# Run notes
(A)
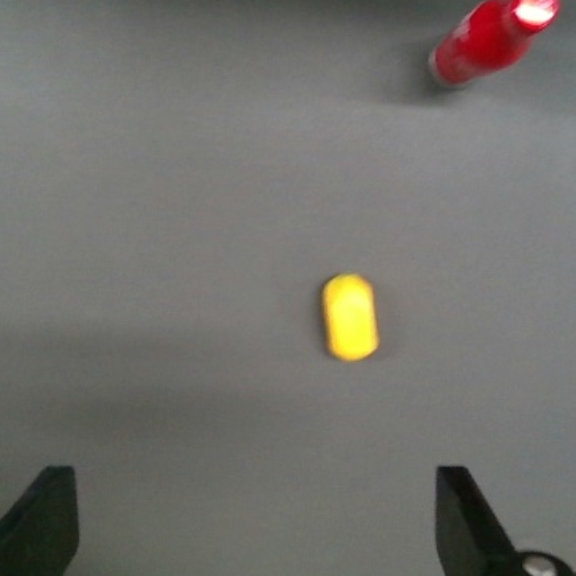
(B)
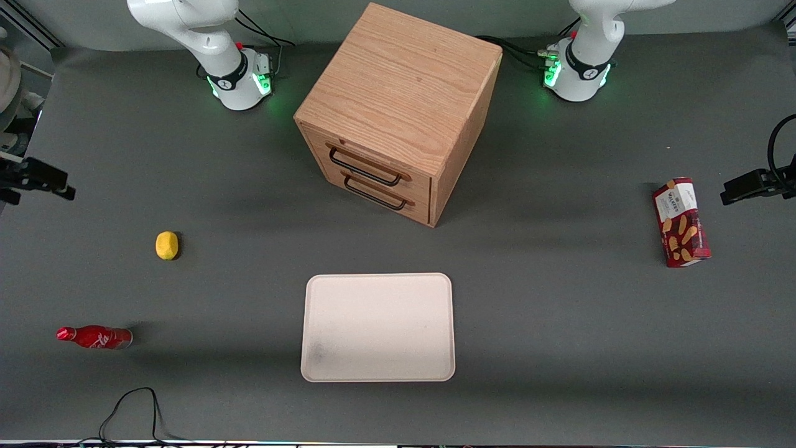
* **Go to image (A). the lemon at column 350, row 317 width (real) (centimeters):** 5
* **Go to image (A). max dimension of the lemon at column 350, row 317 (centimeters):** 8
